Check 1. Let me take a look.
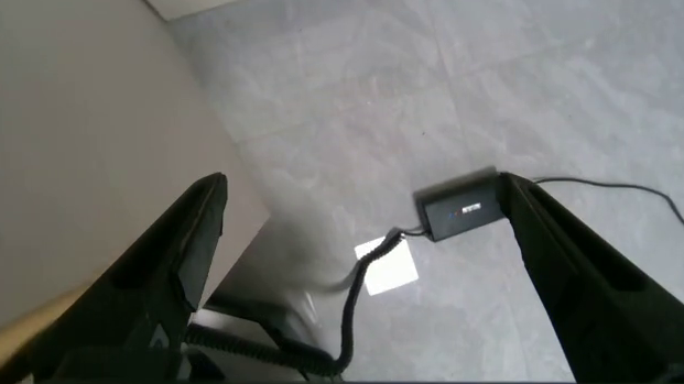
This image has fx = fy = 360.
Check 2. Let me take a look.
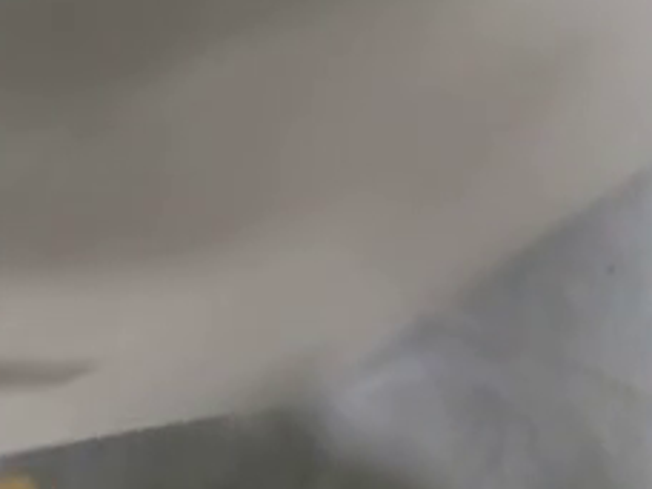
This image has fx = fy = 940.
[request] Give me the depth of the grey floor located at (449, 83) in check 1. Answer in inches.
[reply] 32.5 inches
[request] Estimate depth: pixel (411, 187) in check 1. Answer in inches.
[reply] 33.0 inches
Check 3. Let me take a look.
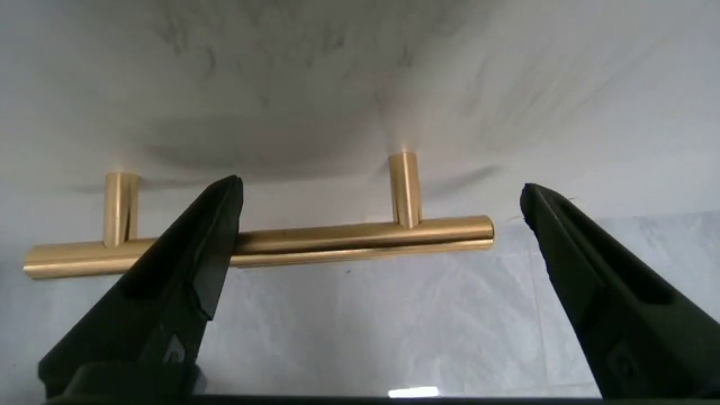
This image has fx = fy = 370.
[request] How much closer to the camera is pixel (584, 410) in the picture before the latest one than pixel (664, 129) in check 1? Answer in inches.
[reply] 6.5 inches
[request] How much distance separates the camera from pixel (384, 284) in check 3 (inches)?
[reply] 21.0 inches
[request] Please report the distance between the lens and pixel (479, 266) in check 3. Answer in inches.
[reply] 21.5 inches
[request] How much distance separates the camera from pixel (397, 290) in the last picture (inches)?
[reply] 21.0 inches
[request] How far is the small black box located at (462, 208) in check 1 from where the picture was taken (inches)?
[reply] 31.8 inches
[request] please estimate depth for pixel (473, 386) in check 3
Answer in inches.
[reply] 20.7 inches
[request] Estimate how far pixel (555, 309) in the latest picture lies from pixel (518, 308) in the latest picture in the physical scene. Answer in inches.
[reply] 2.2 inches
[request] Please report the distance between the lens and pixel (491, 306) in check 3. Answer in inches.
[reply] 21.3 inches
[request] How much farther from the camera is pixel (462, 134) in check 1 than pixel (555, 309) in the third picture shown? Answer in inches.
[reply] 11.5 inches
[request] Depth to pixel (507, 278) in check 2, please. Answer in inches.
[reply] 29.5 inches
